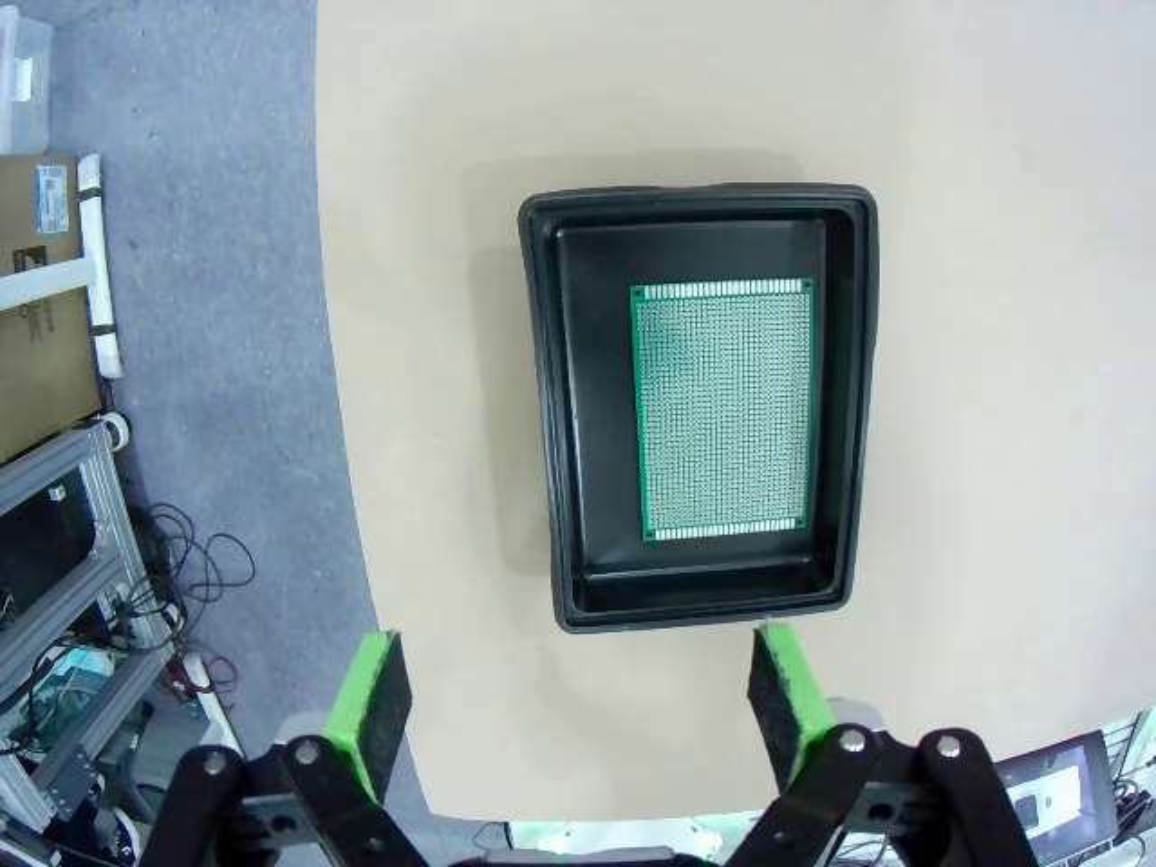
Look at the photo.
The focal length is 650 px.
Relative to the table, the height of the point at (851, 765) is 20.9 cm.
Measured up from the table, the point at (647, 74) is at 0.0 cm.
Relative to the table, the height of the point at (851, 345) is 2.3 cm.
